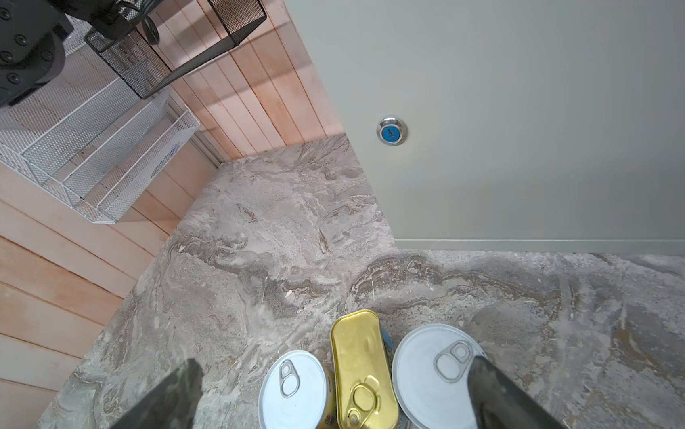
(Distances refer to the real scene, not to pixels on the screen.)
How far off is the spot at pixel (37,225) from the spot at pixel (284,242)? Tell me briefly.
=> Just about 546mm.
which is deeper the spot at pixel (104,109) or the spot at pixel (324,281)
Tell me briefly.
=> The spot at pixel (104,109), I'd say.
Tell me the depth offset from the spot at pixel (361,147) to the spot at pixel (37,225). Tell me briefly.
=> 285mm more distance.
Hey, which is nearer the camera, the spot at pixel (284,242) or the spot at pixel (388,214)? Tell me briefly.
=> The spot at pixel (388,214).
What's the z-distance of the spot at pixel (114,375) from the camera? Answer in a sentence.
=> The spot at pixel (114,375) sits about 465mm away.
